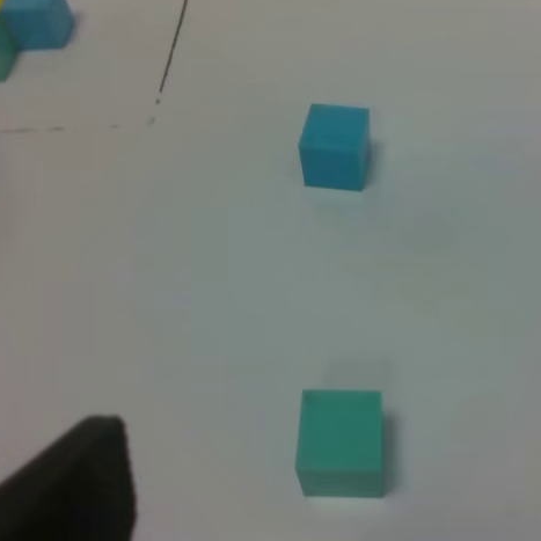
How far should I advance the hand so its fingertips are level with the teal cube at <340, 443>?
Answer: 159mm from the fingertips.
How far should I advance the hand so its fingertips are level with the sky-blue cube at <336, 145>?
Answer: 322mm from the fingertips.
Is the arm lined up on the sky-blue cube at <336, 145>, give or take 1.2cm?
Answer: nope
